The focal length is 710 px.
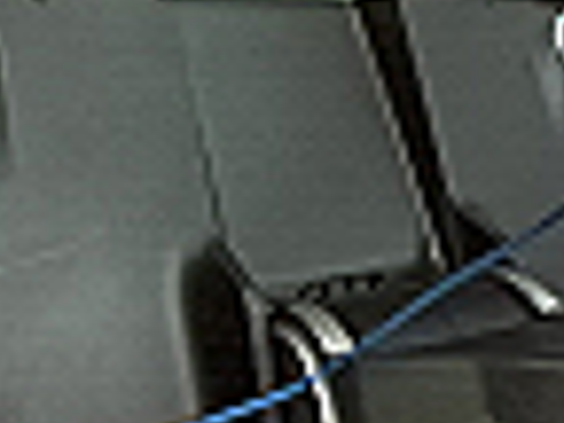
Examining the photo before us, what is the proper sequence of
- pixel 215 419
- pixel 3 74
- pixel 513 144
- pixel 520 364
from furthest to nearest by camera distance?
pixel 513 144
pixel 3 74
pixel 215 419
pixel 520 364

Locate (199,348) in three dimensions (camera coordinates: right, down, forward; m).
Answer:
(-0.051, 0.084, 0.431)

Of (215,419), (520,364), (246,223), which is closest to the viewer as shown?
(520,364)

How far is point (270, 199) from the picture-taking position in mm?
515

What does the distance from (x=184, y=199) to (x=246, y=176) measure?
0.073 m

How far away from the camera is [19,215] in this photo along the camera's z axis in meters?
0.418

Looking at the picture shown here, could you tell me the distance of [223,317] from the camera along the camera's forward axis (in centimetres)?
44.0

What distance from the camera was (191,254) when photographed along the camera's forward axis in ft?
1.463

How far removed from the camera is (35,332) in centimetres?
40.7

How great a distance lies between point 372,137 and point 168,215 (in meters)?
0.200

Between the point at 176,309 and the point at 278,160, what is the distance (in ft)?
0.494

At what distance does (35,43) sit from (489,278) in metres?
0.321

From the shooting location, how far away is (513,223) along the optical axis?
1.875 feet

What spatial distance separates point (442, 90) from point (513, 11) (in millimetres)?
119

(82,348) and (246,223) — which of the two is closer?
(82,348)

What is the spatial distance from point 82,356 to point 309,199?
0.204 m

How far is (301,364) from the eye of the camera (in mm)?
384

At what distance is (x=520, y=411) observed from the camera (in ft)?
0.955

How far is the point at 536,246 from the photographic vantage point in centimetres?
57.5

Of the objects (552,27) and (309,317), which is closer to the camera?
(309,317)

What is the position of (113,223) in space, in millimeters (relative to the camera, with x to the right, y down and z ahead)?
(-105, 7, 436)

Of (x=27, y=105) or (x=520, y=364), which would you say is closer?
(x=520, y=364)

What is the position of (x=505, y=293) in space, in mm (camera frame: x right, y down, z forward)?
(135, 50, 439)
